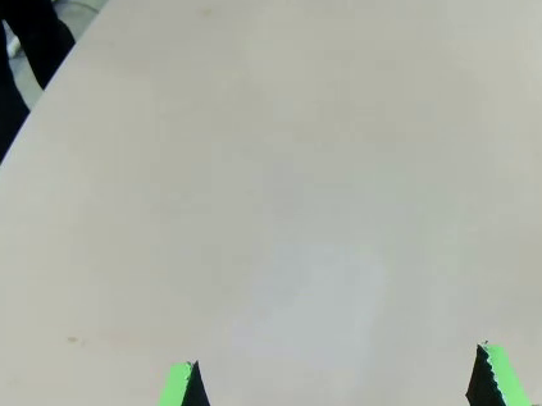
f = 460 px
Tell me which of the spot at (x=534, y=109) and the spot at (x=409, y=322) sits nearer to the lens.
the spot at (x=409, y=322)
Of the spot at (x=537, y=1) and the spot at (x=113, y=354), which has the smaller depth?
the spot at (x=113, y=354)
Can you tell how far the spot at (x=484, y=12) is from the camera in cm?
about 51.1 centimeters
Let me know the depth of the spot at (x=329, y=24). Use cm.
about 50.4 centimeters
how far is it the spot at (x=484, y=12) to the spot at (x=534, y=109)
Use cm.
about 15.9 centimeters
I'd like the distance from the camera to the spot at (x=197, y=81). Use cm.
about 47.6 centimeters
